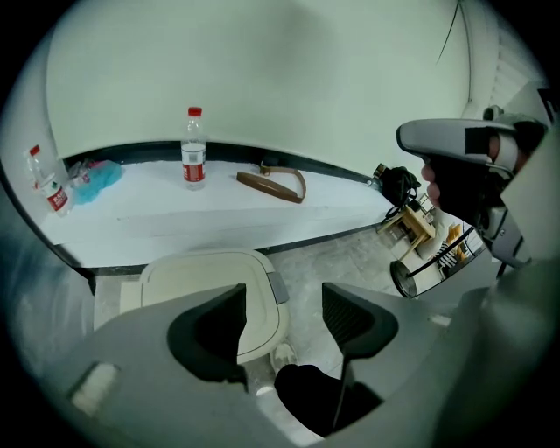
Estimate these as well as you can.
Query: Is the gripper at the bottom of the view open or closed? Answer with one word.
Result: Open
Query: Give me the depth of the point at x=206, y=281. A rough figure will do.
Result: 213mm
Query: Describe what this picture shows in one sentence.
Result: A wide-angle view past a gripper's two dark fingertips shows a white ledge with two clear bottles, a crumpled blue item and a brown strap, with a cream container on the floor below and another gripping device held in a hand at the right.
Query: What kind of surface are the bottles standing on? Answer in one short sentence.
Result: They are on a white ledge in front of a pale panel.
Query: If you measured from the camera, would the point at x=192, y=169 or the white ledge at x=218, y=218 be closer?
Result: The point at x=192, y=169
